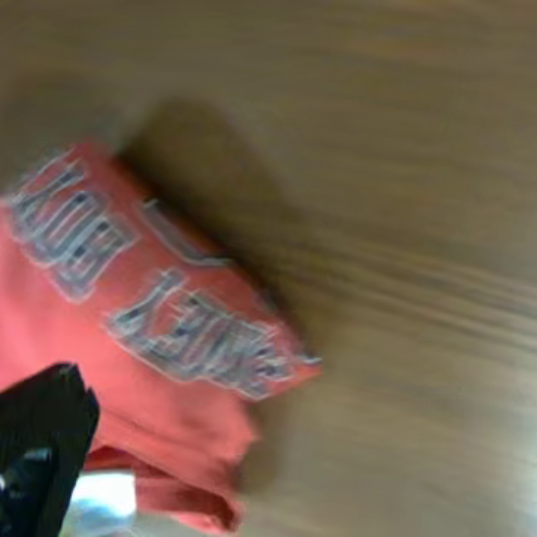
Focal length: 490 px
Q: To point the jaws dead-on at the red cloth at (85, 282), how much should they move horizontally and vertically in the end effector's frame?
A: left by 12.2 centimetres / down by 4.1 centimetres
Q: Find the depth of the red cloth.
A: 25.3 centimetres
